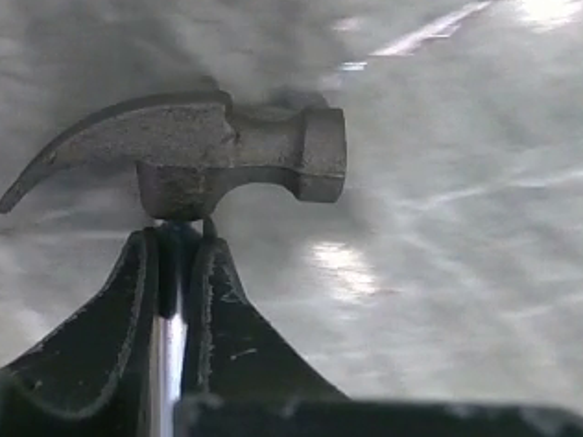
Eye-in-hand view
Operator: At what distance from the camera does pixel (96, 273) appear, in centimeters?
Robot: Approximately 16 centimeters.
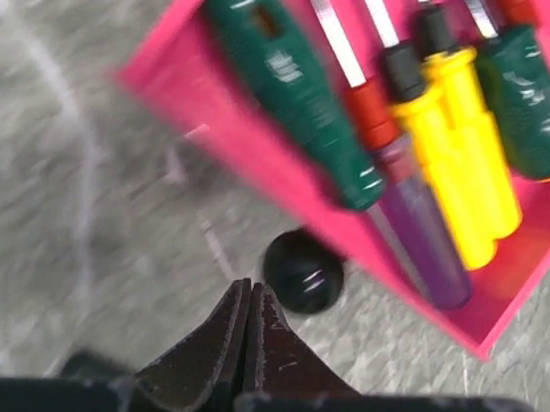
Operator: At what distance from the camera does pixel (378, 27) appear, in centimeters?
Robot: Approximately 18 centimeters.
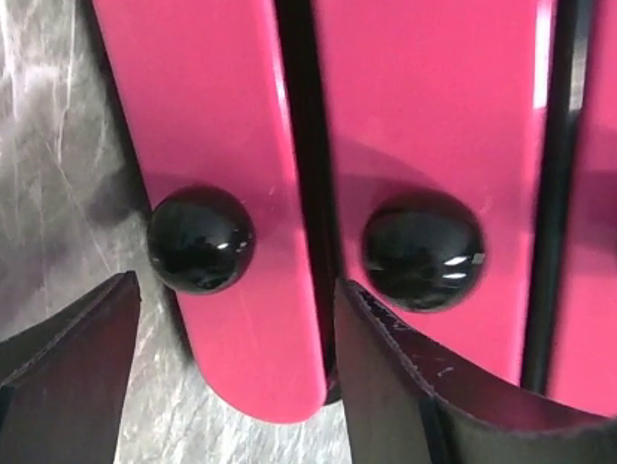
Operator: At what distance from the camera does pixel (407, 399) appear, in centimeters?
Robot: Approximately 8 centimeters.
